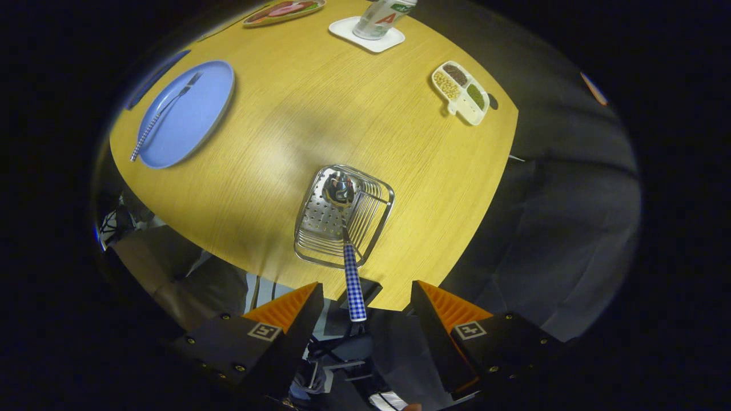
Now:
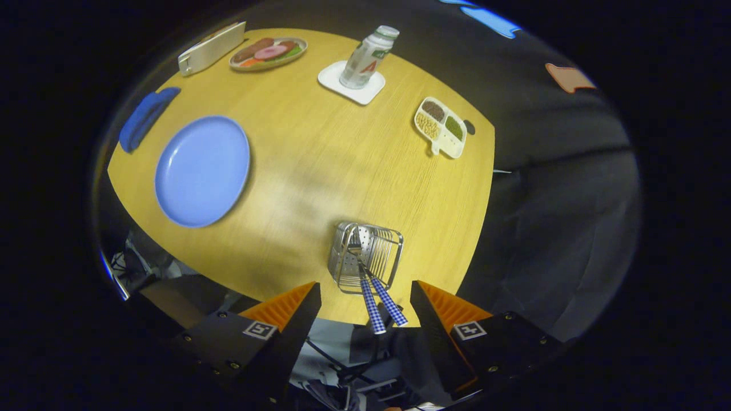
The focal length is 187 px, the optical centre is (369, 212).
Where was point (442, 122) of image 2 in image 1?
[463, 87]
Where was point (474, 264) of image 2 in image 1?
[468, 250]
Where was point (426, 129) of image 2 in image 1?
[444, 87]
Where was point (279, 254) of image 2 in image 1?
[243, 202]
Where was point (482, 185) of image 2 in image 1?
[496, 164]
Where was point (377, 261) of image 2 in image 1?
[357, 223]
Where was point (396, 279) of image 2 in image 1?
[378, 250]
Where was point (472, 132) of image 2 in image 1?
[494, 107]
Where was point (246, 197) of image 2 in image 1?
[221, 135]
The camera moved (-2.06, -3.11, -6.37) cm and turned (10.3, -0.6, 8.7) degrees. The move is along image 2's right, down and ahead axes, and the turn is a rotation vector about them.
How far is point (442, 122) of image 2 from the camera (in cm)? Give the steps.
Same point in image 1: (463, 87)
Lens distortion: too large to triangulate
Estimated depth: about 38.8 cm
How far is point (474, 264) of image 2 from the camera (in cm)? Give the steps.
Same point in image 1: (468, 250)
Lens distortion: too large to triangulate
Estimated depth: about 63.2 cm
